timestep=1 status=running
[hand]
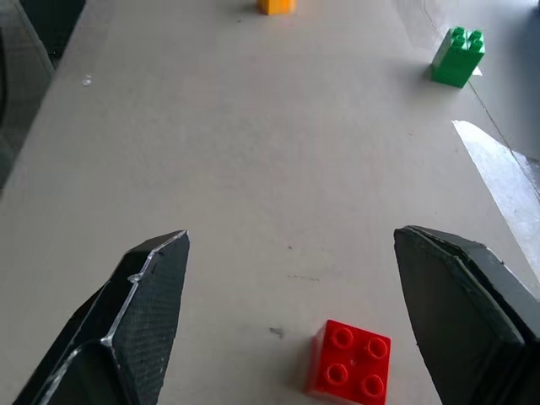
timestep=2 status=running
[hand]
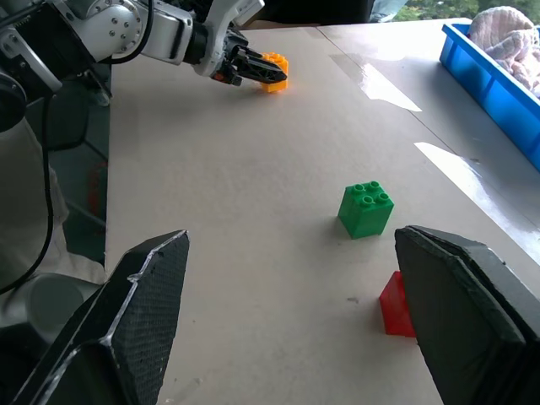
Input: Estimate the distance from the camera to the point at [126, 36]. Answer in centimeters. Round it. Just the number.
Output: 34
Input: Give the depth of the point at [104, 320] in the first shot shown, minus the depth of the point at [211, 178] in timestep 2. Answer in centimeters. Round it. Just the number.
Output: -28
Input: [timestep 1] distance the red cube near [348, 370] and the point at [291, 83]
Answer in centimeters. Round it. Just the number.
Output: 24
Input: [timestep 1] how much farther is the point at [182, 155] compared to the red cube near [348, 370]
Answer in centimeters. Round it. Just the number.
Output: 10
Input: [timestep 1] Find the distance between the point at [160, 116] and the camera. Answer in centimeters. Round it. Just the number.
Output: 27
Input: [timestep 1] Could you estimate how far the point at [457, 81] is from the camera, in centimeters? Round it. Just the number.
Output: 31
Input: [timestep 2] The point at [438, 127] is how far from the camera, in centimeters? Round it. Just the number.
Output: 43
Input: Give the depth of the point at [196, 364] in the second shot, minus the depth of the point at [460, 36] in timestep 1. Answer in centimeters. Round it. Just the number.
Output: -8
